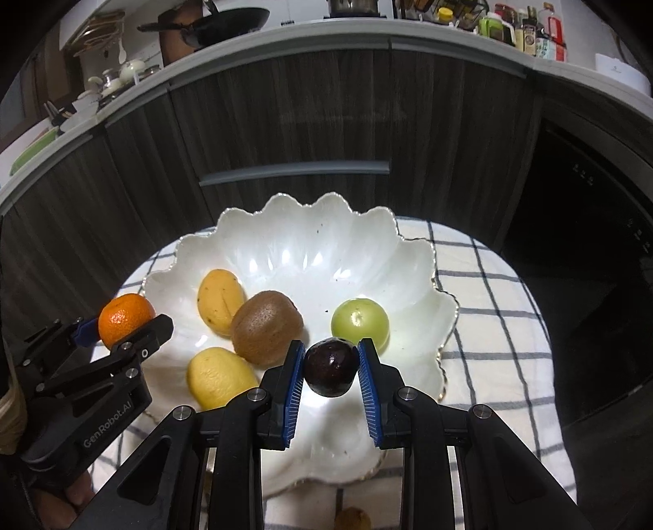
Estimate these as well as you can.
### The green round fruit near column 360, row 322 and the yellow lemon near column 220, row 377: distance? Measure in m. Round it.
0.11m

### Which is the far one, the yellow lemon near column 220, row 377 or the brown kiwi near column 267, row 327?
the brown kiwi

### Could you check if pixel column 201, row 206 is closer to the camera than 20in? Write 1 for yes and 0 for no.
0

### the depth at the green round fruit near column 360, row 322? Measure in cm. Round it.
19cm

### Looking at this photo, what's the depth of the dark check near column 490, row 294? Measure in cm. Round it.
25cm

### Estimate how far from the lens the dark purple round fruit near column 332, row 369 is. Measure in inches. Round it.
4in

